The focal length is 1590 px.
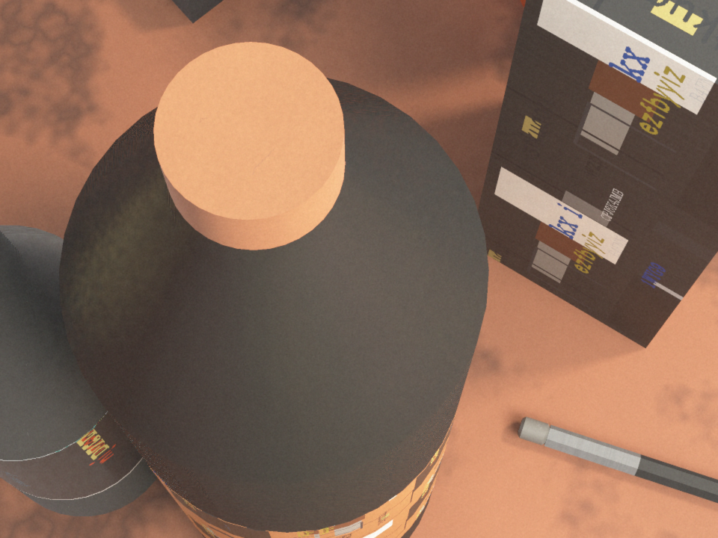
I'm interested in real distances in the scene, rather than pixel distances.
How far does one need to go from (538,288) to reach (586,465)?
65 millimetres

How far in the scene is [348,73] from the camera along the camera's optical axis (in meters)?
0.590

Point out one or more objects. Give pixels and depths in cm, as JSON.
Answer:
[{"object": "bottle", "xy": [278, 298], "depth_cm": 27.6}]

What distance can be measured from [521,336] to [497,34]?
0.381 feet

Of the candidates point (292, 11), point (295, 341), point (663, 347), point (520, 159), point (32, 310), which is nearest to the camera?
point (295, 341)

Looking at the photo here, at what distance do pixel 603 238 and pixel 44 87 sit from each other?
0.731 feet

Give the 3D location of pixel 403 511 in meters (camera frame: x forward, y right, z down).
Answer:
(0.436, 0.012, 0.067)

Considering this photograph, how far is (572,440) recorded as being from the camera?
1.783 feet

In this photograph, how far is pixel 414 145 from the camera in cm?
31.7

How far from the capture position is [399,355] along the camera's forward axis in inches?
11.84

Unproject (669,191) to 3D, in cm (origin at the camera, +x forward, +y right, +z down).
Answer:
(43.1, 8.4, -2.1)

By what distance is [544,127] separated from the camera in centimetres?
44.1

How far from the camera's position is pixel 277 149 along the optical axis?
250mm

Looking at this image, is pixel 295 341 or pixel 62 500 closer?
pixel 295 341

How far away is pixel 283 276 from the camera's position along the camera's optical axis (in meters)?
0.272

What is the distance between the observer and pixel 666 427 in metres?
0.552

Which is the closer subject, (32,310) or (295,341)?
(295,341)

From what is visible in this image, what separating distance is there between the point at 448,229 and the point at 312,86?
67mm
